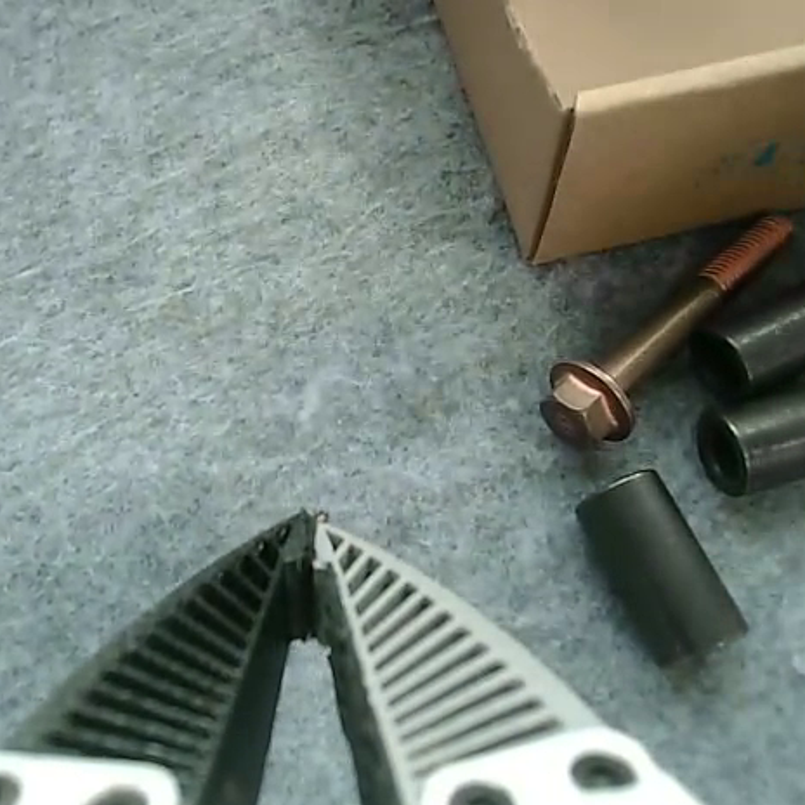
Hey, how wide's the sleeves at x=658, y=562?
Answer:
Approximately 0.7in.
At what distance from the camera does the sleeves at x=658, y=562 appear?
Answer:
Maybe 5.7in.
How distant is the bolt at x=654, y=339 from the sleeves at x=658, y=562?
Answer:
About 1.9in.
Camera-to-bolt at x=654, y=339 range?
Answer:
It's roughly 6.5in from the lens.
